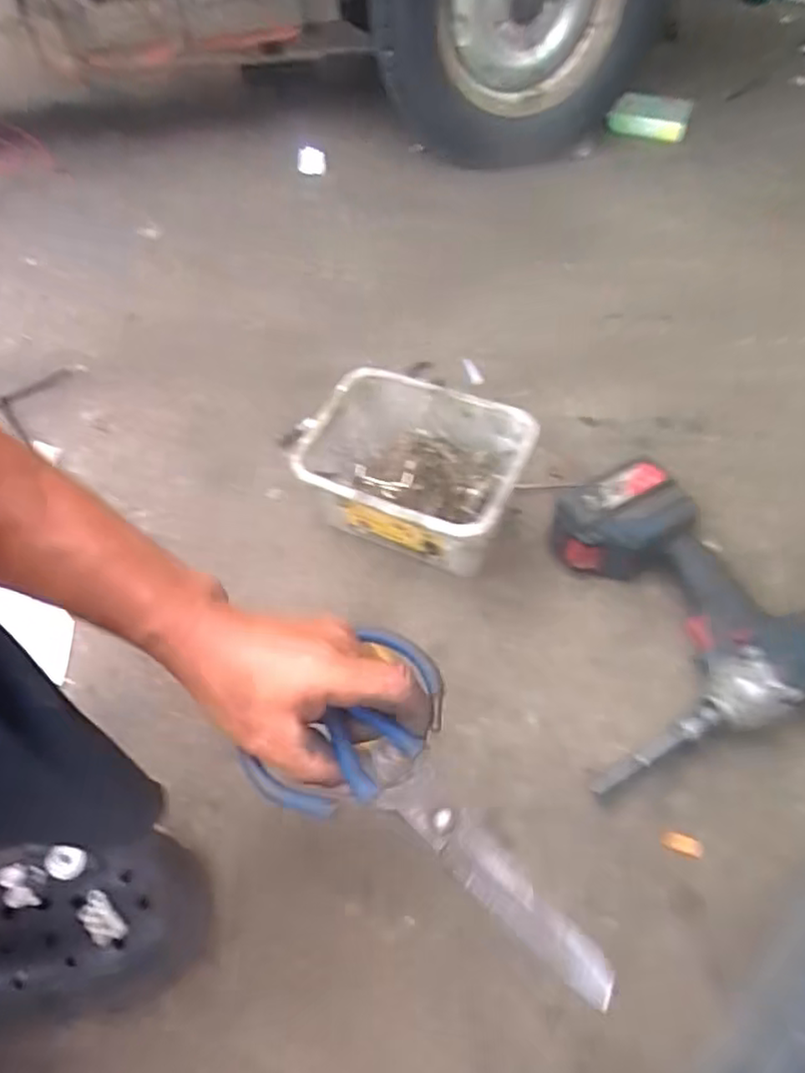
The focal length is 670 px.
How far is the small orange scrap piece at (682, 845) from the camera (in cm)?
47.0
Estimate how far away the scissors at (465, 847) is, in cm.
31.3
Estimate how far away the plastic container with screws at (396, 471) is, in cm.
62.1
